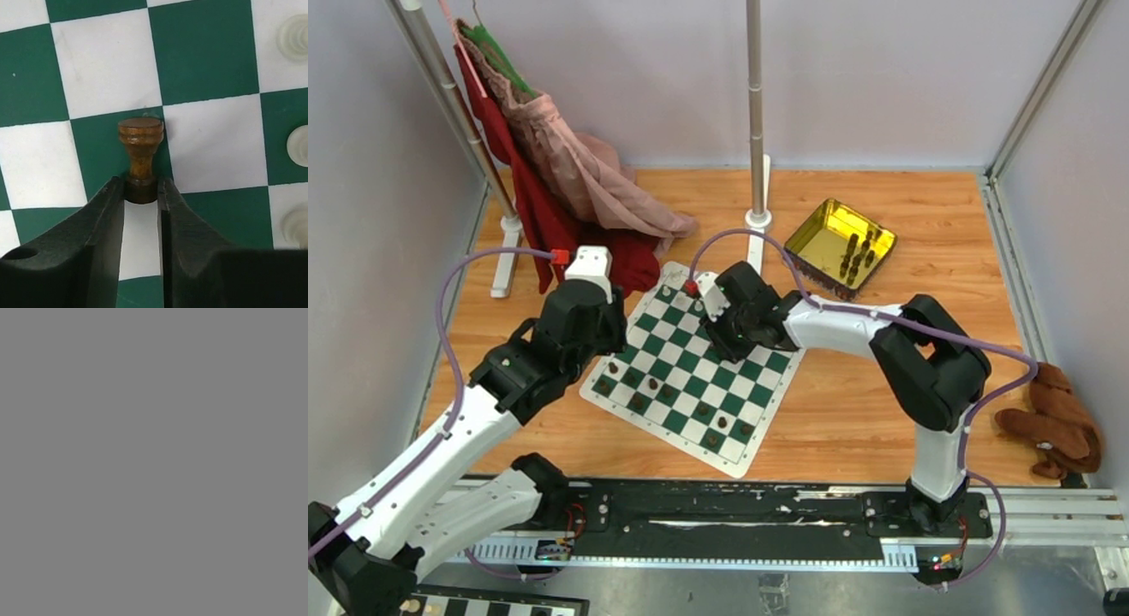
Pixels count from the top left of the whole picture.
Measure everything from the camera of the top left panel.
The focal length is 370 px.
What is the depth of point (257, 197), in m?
0.15
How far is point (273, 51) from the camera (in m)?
0.13
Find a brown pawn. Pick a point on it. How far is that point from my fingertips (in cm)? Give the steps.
Where the fingertips would meet: at (141, 186), depth: about 14.9 cm
Brown pawn: at (141, 150), depth: about 13.6 cm
Forward = object depth - fingertip depth = 13.6 - 14.9 = -1.3 cm
Right of the fingertips: about 0.1 cm
Down from the fingertips: about -1.5 cm
Distance = sqrt(forward^2 + right^2 + down^2) = sqrt((-1.3)^2 + 0.1^2 + (-1.5)^2) = 2.0 cm
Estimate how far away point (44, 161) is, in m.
0.15
